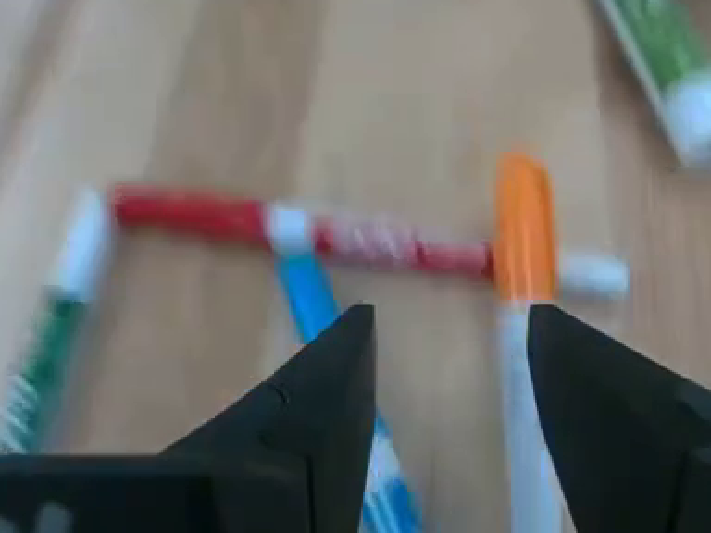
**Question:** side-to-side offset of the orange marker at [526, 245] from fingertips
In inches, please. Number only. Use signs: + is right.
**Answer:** 0.8

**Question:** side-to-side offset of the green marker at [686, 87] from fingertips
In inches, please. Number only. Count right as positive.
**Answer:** 2.6

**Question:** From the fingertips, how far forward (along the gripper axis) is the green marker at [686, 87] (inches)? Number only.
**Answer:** 2.7

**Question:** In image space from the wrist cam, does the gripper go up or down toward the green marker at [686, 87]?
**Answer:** up

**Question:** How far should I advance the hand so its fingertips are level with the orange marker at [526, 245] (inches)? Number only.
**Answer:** 1.4

